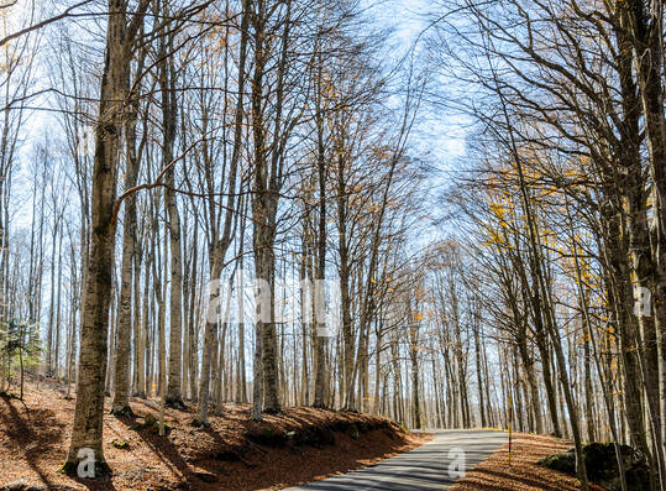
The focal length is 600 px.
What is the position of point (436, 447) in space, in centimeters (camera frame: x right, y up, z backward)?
(438, -877, -2501)

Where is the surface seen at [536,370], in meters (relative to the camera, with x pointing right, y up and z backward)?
(14.71, -9.53, -44.54)

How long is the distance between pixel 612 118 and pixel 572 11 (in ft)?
6.49

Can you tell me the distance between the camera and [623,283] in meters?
12.4

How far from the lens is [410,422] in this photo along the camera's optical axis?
2148 inches

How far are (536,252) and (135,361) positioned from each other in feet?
60.3

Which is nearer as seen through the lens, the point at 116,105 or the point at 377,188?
the point at 116,105

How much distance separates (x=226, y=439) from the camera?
594 inches

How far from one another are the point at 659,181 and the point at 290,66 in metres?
13.9

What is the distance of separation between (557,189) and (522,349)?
3.82 metres

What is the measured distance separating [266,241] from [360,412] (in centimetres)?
1285

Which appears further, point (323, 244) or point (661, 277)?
point (323, 244)

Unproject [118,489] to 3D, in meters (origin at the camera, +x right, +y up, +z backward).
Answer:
(-3.91, -4.41, -9.86)

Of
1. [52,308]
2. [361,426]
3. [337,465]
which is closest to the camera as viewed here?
[337,465]

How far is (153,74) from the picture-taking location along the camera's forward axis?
1764cm

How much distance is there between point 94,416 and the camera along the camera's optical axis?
34.8 ft

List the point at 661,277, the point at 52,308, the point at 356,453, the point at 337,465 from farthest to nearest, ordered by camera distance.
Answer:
1. the point at 52,308
2. the point at 356,453
3. the point at 337,465
4. the point at 661,277

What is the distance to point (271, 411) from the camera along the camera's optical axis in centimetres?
2021

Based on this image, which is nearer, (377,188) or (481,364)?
(377,188)

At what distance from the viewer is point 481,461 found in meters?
18.1

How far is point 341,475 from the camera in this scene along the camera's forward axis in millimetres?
15376

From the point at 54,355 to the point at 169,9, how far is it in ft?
88.1

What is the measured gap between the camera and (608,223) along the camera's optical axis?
11.8m
